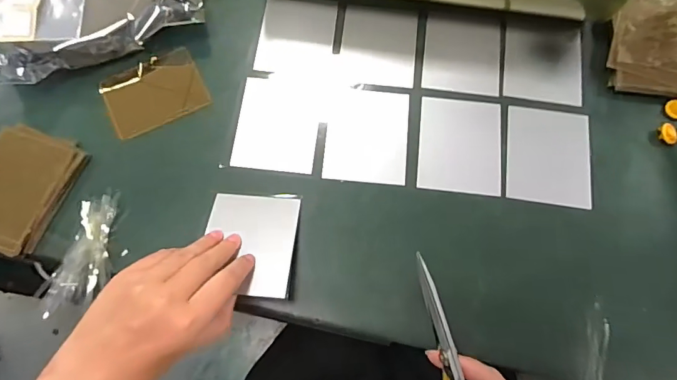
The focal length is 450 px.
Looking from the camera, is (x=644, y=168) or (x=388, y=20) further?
(x=388, y=20)

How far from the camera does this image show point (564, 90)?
45.8cm

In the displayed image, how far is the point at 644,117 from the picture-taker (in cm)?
44.4

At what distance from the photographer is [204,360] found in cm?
106.2

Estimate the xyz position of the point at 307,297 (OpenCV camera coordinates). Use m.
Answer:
(-0.027, 0.095, 0.394)

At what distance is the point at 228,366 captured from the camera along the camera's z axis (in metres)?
1.057

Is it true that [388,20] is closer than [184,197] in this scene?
No

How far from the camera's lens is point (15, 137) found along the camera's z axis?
1.387 ft

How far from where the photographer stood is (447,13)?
49.0 centimetres

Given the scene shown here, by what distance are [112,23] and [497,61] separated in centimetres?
39.2

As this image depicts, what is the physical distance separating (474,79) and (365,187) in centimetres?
16.6

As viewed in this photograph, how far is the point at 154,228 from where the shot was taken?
410 millimetres

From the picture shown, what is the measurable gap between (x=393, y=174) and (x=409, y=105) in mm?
76

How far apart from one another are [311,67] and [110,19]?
0.663ft

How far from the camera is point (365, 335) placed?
1.262ft

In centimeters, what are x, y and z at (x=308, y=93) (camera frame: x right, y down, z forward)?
(-3.1, -10.0, 46.1)

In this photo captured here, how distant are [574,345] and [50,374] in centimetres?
39.8

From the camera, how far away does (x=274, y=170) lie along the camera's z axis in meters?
0.433

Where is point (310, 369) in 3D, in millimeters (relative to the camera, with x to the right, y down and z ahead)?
(-31, 197, 491)

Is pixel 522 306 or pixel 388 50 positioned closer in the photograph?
pixel 522 306
